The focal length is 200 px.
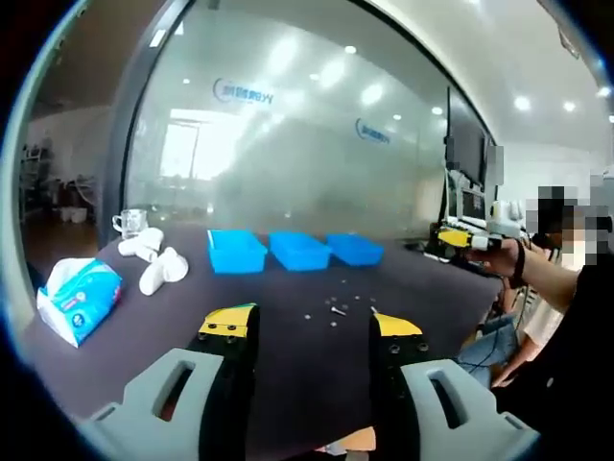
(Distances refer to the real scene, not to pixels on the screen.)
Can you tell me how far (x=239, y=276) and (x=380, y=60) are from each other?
1.259 meters

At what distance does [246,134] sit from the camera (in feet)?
2.182

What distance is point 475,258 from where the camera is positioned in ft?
1.015

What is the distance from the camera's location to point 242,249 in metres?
0.524

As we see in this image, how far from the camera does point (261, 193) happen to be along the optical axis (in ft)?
2.436

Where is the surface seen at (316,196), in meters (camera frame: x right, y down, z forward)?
(0.014, -0.114, 0.848)

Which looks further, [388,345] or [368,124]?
[368,124]

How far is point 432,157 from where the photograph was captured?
1198 mm

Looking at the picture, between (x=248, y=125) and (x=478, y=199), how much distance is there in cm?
170.2

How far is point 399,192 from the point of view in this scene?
1086mm

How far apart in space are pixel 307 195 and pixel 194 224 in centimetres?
46.0

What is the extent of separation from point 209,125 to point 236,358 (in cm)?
74.7

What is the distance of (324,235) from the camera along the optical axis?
2.969 ft

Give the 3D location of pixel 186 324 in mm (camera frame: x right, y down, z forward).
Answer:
(-170, 135, 211)

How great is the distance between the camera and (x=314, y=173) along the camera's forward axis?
82.1 centimetres

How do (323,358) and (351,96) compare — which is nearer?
(323,358)
